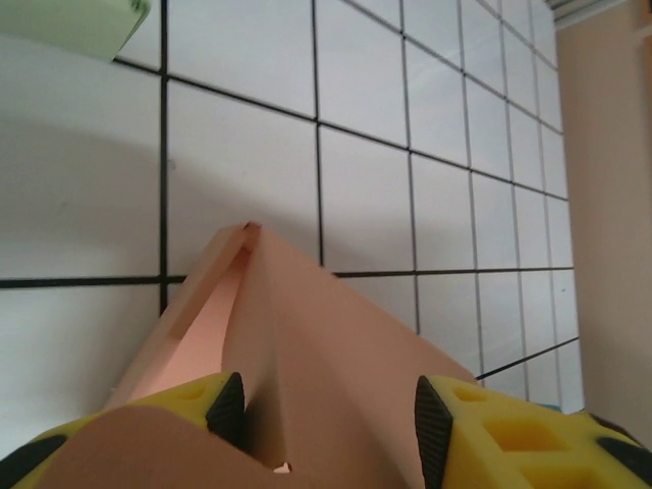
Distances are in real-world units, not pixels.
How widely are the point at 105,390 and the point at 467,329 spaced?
0.988ft

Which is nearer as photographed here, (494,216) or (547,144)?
(494,216)

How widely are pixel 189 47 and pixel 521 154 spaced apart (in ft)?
1.365

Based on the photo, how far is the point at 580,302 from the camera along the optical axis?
24.01 inches

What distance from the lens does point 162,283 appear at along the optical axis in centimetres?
18.8

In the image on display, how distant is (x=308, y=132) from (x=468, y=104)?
22.7cm

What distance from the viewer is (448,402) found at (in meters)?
0.075

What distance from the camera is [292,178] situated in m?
0.246

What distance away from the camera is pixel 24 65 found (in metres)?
0.159

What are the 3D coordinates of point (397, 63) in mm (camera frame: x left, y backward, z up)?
(-60, -329, 150)

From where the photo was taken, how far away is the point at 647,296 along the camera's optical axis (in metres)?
0.559

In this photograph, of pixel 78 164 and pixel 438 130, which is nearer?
pixel 78 164

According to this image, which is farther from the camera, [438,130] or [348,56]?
[438,130]

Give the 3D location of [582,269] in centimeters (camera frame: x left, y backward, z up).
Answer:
(-39.5, -61.1, -3.5)

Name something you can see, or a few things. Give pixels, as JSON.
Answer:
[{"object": "box", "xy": [336, 346]}]

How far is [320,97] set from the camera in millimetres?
267

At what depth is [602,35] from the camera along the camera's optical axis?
61.9cm

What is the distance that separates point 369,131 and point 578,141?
500 mm
